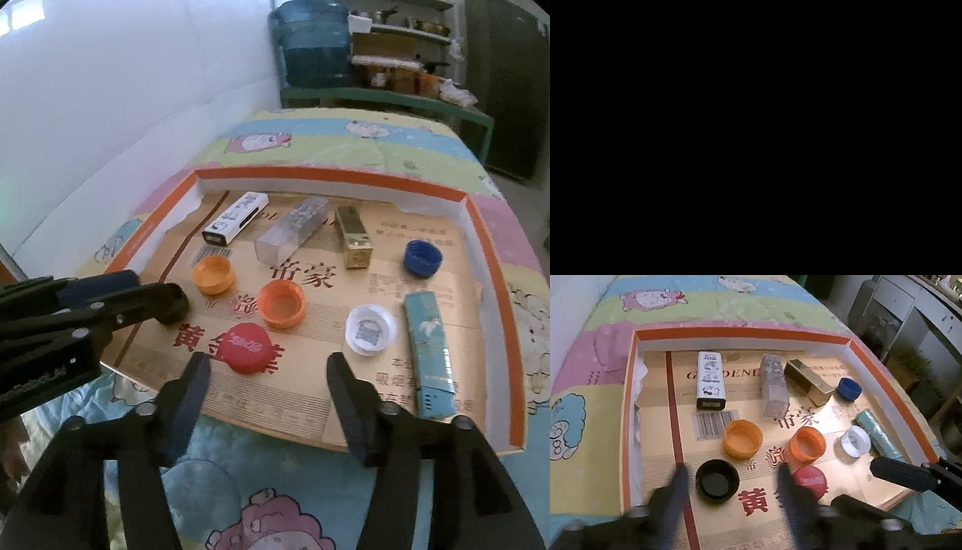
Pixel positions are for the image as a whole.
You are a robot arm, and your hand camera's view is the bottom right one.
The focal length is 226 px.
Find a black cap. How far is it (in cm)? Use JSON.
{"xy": [717, 480], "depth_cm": 15.3}
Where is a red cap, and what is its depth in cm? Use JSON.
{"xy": [809, 479], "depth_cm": 15.8}
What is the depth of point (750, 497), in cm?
15.5
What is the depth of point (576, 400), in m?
0.183
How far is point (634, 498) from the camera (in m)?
0.129
